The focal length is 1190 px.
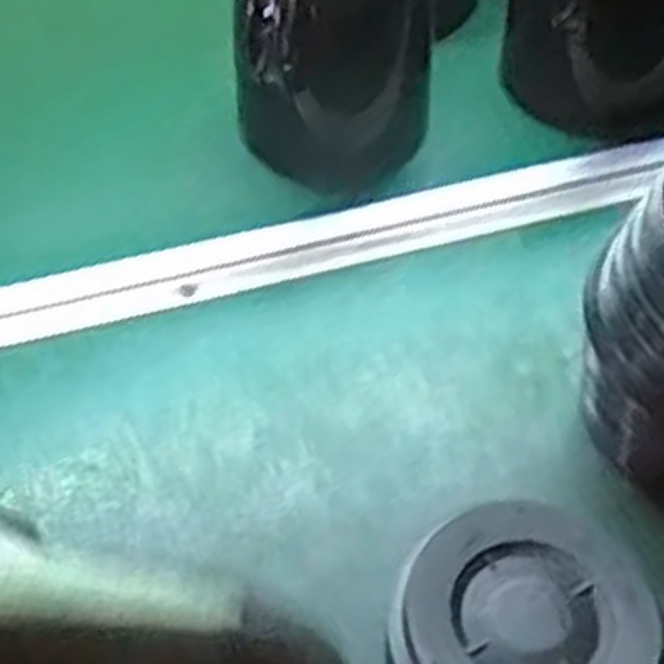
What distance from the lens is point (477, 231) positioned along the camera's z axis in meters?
0.750

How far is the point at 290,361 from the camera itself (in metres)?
0.687

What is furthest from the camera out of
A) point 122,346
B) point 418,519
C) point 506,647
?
point 122,346

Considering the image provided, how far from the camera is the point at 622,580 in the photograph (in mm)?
560

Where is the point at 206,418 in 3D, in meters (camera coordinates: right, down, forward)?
(-0.069, 0.047, 0.658)

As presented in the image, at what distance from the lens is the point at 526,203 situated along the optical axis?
0.759m

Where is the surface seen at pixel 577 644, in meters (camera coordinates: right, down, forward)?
(0.106, 0.135, 0.543)

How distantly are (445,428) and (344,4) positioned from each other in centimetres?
28.6

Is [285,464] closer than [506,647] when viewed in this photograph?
No

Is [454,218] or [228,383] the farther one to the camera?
[454,218]

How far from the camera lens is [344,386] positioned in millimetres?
676

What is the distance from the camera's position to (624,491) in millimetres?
644

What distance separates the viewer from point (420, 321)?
0.706 m

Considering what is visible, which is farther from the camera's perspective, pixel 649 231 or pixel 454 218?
pixel 454 218

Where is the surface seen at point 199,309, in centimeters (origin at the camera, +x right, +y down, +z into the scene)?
(-8.0, -1.4, 71.5)

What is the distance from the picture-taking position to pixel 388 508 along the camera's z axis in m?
0.630

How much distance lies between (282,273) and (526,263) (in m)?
0.149

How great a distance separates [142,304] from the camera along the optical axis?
2.339 ft

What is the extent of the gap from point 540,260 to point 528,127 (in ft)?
0.404

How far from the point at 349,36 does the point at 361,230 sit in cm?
13.3

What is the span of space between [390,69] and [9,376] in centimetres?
31.7

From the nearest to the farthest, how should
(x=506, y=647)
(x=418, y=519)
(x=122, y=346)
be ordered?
(x=506, y=647)
(x=418, y=519)
(x=122, y=346)

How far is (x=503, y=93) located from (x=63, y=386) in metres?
0.363
